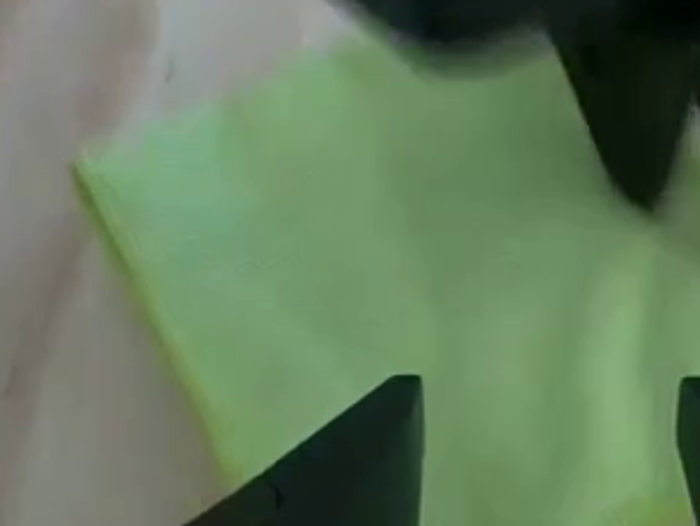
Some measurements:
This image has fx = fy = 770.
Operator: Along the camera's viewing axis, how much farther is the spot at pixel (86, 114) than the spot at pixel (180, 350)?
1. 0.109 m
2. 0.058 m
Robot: 2
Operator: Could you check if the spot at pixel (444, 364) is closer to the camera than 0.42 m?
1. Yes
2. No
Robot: 1
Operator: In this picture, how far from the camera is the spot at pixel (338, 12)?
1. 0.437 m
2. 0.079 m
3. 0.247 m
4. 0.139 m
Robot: 3
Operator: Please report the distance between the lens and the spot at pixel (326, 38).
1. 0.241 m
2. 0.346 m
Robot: 1
